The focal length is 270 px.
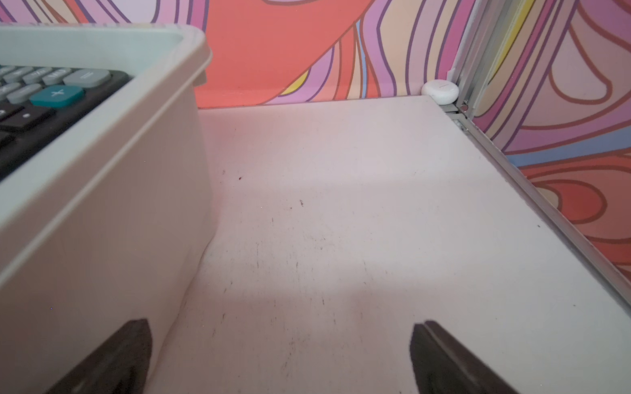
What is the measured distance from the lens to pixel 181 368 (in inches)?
6.44

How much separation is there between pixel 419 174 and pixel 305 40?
0.759 ft

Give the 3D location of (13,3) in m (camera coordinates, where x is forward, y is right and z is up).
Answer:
(0.289, -0.381, 0.228)

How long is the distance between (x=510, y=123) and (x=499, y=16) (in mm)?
126

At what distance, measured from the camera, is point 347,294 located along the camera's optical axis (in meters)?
0.20

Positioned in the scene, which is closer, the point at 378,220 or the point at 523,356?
the point at 523,356

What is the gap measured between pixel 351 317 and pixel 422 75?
373 millimetres

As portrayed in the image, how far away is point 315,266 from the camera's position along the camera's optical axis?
216mm

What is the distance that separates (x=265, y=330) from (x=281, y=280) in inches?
1.37

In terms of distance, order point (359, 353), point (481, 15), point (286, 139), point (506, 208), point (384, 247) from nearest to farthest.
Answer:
point (359, 353)
point (384, 247)
point (506, 208)
point (286, 139)
point (481, 15)

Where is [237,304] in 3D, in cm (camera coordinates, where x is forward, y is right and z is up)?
(19.2, -5.7, -7.1)

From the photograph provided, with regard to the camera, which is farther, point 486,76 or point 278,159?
point 486,76

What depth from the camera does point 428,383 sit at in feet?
0.32

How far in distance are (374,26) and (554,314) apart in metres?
0.34

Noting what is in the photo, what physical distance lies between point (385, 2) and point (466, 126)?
18.9 cm

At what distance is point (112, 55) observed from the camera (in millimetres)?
160

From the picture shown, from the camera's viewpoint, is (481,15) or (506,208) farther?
(481,15)

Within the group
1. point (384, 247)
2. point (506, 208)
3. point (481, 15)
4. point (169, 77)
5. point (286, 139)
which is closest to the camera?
point (169, 77)

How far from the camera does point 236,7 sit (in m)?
0.33

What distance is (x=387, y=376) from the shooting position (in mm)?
170

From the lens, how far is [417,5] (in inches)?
14.30

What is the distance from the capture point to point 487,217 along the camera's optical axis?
25.8 cm

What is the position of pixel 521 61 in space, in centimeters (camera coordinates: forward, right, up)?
(33.8, 23.7, 14.8)
